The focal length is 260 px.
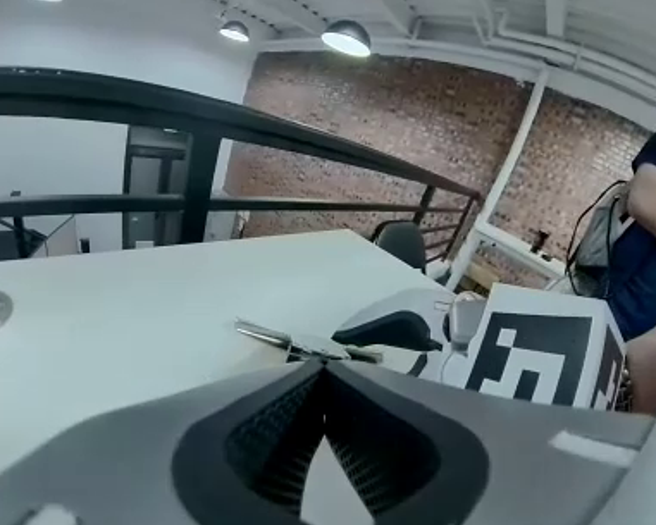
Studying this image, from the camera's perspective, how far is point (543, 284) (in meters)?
2.448

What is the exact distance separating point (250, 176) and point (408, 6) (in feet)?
14.005

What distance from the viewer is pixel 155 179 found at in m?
4.747

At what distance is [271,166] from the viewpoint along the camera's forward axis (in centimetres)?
486.3

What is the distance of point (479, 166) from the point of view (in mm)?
2702

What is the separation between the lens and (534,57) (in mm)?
1883

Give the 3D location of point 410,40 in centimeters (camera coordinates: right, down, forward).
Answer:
(111.7, -292.0, 266.4)

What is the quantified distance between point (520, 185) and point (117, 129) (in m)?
6.351

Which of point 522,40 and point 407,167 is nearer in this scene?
point 407,167

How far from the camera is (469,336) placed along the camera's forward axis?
0.437ft

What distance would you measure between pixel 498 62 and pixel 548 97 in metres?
0.703

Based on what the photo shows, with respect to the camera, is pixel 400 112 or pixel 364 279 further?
pixel 400 112

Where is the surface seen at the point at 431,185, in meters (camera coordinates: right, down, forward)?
(0.638, -0.470, 1.496)

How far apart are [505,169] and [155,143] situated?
606.9 cm

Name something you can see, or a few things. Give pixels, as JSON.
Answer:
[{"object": "clip", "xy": [286, 341]}]

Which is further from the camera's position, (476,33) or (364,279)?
(476,33)

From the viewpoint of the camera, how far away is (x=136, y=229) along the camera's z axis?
4.353 meters

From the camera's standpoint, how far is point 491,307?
12.7cm
